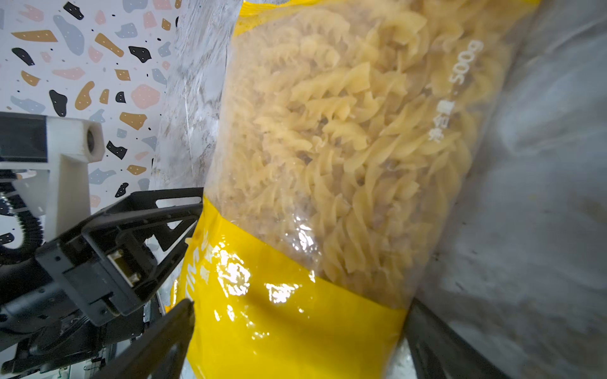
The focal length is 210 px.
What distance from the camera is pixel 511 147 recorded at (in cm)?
7.8

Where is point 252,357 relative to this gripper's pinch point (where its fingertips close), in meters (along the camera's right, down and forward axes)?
(-0.021, 0.022, 0.003)

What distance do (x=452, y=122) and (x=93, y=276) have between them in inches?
8.69

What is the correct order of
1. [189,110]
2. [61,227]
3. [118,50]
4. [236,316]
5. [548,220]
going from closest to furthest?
[548,220] < [236,316] < [61,227] < [189,110] < [118,50]

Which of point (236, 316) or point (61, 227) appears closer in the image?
point (236, 316)

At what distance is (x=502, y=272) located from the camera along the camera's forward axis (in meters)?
0.076

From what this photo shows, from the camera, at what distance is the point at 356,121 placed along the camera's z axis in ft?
0.282

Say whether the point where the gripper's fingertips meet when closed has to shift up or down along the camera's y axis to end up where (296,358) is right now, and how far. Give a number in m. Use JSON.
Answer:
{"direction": "down", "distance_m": 0.017}

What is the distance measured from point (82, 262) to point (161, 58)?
1.906 feet

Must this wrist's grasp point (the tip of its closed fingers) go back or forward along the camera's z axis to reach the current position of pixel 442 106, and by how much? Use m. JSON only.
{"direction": "back", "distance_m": 0.018}

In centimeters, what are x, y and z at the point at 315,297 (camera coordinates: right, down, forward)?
(0.7, 4.3, 8.9)

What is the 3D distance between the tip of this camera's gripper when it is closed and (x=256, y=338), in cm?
2.3

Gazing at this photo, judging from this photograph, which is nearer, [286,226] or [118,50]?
[286,226]

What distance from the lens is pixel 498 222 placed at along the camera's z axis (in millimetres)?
79

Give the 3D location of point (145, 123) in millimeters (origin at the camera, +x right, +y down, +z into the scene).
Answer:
(-410, -163, 567)

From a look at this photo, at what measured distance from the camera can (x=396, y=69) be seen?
0.260 ft

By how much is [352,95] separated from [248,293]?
96 millimetres

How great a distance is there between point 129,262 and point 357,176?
0.172m

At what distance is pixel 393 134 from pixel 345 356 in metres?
0.084

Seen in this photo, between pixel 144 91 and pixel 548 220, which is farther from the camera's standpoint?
pixel 144 91

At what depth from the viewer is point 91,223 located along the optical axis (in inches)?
5.66

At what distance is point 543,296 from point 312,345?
0.267 ft

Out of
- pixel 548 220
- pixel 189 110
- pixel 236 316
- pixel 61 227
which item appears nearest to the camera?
pixel 548 220

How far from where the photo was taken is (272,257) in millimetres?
100

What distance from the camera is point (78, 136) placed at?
0.161 m

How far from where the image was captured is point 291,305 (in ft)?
0.305

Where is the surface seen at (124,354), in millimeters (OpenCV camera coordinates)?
(-53, 47, 64)
